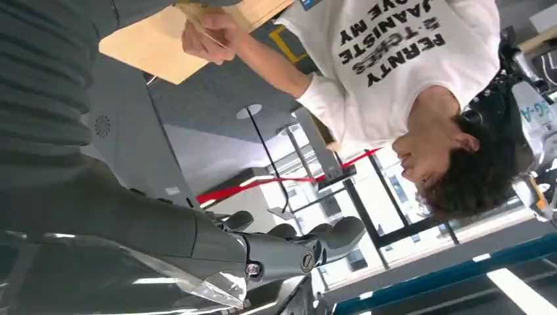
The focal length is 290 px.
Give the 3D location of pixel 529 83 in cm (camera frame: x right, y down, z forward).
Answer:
(132.5, -40.6, 149.3)

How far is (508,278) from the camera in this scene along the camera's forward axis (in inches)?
105.32

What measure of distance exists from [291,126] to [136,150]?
3.11 meters

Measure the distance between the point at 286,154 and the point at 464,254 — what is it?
279.3cm

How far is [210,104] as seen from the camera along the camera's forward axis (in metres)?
2.50

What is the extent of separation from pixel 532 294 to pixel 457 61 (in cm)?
266.9

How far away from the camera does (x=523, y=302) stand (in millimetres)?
2235

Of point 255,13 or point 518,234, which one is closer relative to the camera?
point 255,13

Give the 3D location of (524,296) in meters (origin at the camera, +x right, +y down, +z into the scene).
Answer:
(2.003, 1.126, 2.303)

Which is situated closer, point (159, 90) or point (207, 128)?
point (159, 90)

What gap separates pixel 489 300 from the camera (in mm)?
3197

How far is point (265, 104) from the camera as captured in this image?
10.015 ft

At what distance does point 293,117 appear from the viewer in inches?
149.02

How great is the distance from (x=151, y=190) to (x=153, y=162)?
0.14m

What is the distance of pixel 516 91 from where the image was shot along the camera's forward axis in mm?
1476

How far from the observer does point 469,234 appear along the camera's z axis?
150.59 inches

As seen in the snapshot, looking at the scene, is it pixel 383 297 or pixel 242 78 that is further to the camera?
pixel 383 297

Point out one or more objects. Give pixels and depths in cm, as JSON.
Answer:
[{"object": "stand", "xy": [131, 151], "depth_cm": 105.2}]
